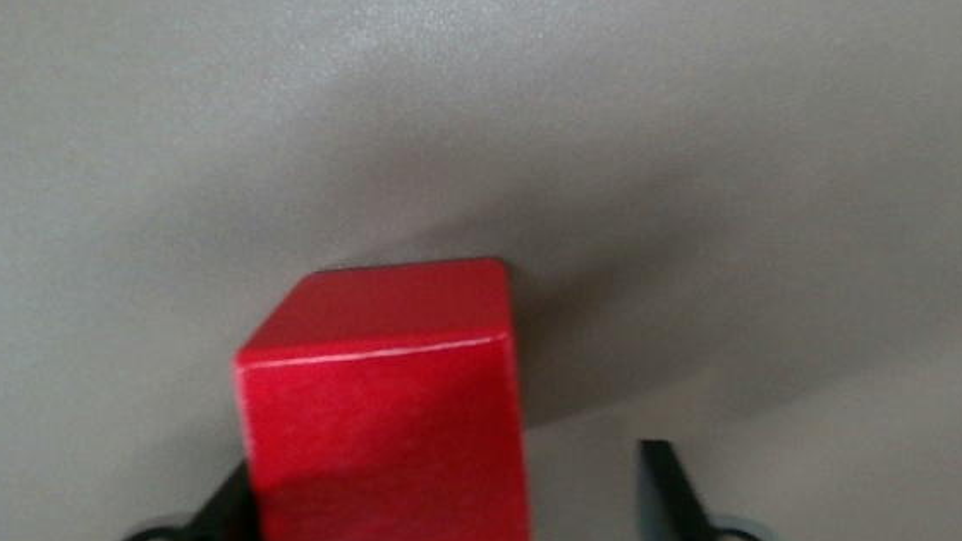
Operator: Estimate how far the red block sits to the left or right of the gripper tips. Reply in plain English.
Robot: I'd say 12 millimeters left.
Operator: Homework: in the wrist camera image, how far above or below the gripper axis is the red block? Reply in plain English.
Robot: I'd say 36 millimeters up.
